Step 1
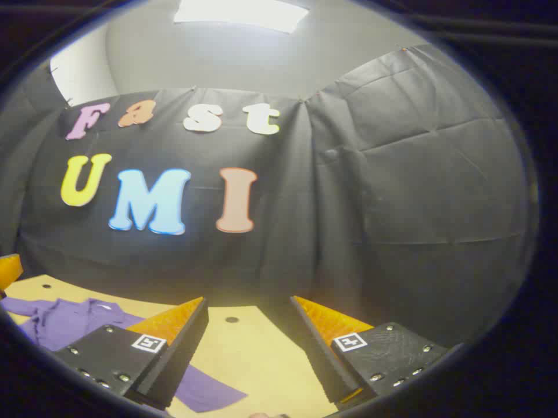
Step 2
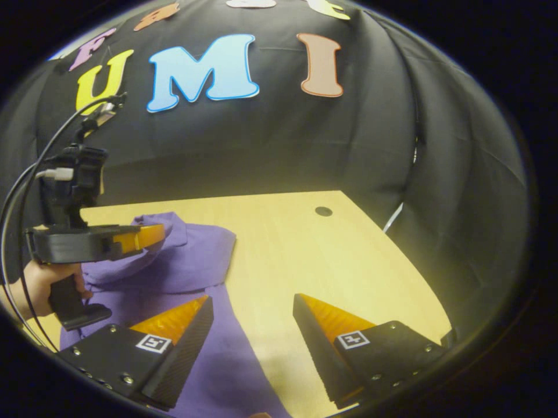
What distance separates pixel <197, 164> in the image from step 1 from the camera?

Its depth is about 74.5 centimeters.

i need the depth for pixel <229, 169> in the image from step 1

Pixel <229, 169> in the image from step 1 sits about 79.4 centimeters away.

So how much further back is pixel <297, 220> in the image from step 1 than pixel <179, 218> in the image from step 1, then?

Around 15.7 centimeters, I think.

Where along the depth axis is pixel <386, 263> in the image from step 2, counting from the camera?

Roughly 37.4 centimeters.

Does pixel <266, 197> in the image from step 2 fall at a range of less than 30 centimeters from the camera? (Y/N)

N.

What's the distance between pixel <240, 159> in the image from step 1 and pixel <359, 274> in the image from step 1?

Somewhere around 74.0 centimeters.

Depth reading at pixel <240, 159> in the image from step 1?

It's roughly 82.8 centimeters from the lens.

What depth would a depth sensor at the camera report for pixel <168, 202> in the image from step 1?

Roughly 64.6 centimeters from the viewpoint.

